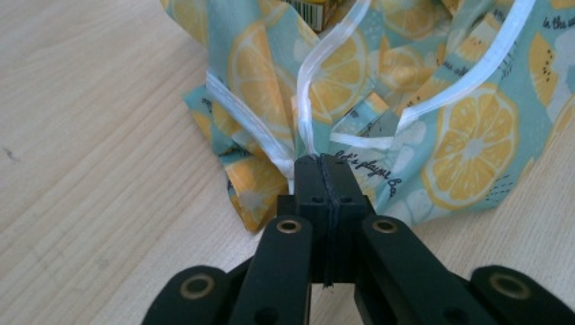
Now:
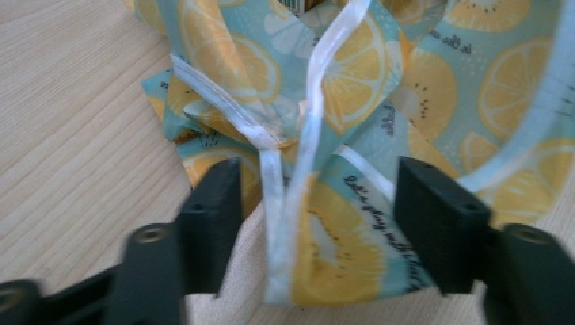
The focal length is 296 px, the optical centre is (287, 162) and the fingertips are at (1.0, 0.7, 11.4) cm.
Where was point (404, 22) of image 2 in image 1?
[416, 36]
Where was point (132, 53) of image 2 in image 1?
[167, 68]
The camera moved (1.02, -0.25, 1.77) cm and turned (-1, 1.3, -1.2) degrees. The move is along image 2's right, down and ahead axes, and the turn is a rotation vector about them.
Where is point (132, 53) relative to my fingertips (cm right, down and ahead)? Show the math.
Match in image 1: (167, 68)
Lens distortion: small
With the camera's turn undone = (167, 68) rotated by (1, -1.3, 1.2) degrees = (160, 59)
Shift in x = 160 - 132 = 28 px
Pixels from centre = 160 - 287 = -127 px
Depth = (focal length × move right - pixels from centre × move ahead) / shift = (296 × 1.02 - (-127) × 1.77) / 28 = (301.92 - (-224.79)) / 28 = 526.71 / 28 = 18.8 cm
Right of the camera ≈ -10.0 cm
Down from the camera ≈ -7.0 cm
From the fingertips = (right, down, depth) - fingertips = (-10.0, -7.0, 18.8) - (1.0, 0.7, 11.4) = (-11.0, -7.7, 7.4) cm
Between the fingers? no
